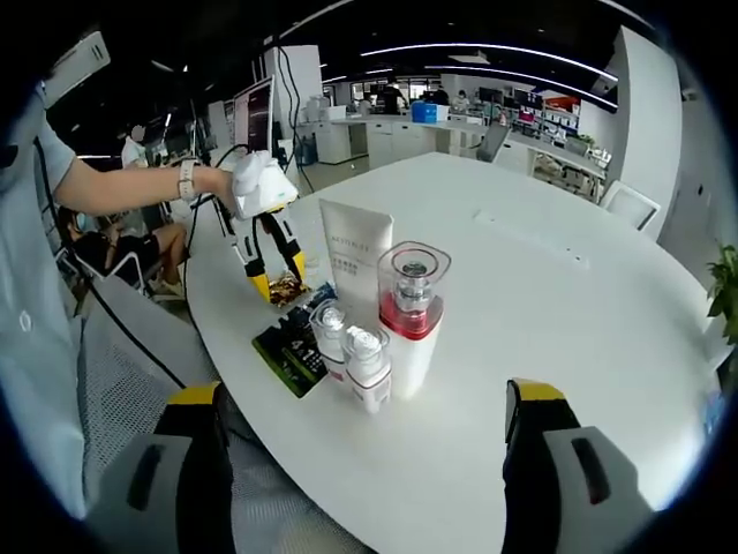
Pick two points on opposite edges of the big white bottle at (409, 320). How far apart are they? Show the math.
Physical span ≈ 4.1 cm
Edges: (379, 316), (439, 325)
Span in the image = √((439 - 379)² + (325 - 316)²) = 61 px
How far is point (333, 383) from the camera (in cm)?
24.6
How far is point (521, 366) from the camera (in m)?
0.23
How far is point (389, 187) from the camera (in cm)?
67.2
